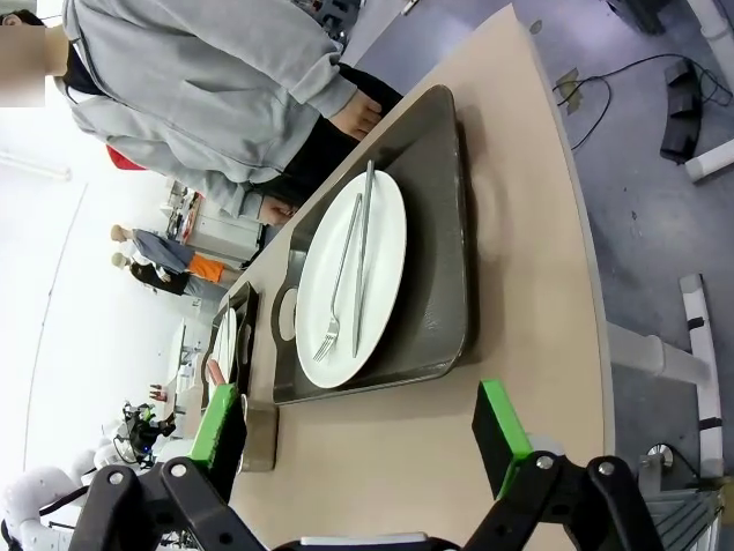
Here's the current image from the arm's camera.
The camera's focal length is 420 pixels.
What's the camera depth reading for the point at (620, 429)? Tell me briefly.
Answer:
About 92 cm.
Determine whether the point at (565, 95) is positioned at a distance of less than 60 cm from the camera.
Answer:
No.
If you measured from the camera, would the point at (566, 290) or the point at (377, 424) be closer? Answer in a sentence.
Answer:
The point at (566, 290) is closer to the camera.
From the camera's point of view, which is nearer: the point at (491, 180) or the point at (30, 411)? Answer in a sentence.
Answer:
Pretty sure it's the point at (491, 180).
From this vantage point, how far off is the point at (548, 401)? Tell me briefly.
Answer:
Around 24 cm.
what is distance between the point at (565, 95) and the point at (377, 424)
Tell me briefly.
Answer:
About 140 cm apart.
